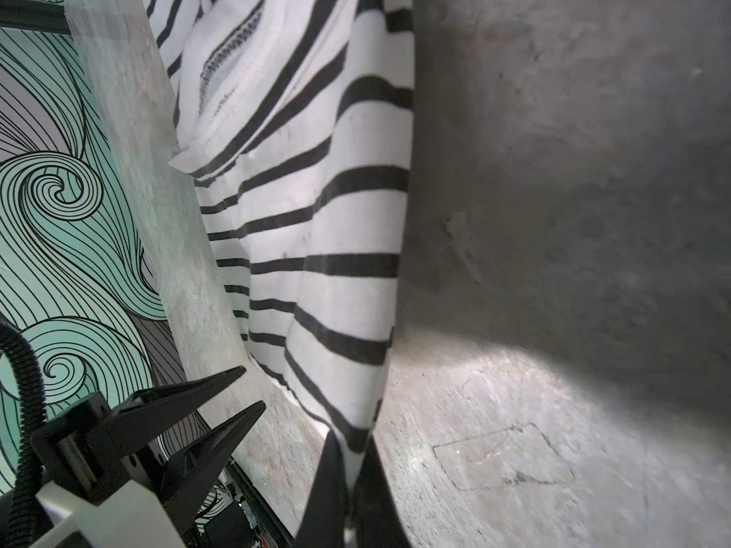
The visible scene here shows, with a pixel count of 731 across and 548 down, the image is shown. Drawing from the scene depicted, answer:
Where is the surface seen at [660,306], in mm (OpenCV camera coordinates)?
(64, 7, 73)

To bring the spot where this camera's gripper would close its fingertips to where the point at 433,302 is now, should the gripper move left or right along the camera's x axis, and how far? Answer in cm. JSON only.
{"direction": "right", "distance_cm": 3.1}

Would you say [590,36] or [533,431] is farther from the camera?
[533,431]

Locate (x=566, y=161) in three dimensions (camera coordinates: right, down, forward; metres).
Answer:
(0.047, -0.025, 0.076)

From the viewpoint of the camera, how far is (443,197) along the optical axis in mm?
99

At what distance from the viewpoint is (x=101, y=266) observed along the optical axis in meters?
0.541

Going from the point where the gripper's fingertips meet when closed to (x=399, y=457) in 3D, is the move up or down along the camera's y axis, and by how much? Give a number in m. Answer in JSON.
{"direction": "down", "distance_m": 0.034}

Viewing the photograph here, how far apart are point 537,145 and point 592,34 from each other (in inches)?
0.83

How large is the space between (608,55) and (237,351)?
31.3 cm

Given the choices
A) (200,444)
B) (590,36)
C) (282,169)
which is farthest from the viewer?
(200,444)

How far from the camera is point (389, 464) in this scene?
161 millimetres

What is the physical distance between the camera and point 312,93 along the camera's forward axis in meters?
0.100

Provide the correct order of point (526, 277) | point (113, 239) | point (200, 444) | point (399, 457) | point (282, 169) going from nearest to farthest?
point (526, 277)
point (282, 169)
point (399, 457)
point (200, 444)
point (113, 239)

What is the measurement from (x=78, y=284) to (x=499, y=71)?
0.714 metres

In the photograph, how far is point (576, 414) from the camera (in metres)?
0.091

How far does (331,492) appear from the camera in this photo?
0.069 m

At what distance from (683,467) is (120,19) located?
450 mm

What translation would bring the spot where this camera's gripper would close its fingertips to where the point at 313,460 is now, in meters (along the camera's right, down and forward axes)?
(-0.033, 0.081, 0.135)

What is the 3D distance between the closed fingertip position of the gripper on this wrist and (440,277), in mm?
60

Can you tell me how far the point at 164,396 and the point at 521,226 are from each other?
0.213 meters

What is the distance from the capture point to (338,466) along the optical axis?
7.8 cm

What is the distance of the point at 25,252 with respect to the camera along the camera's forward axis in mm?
471

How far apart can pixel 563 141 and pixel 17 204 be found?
740 millimetres

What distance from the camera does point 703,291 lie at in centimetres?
6.8

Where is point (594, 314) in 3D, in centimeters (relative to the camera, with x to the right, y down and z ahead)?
(5.6, 0.9, 8.1)

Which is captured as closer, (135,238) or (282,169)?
(282,169)
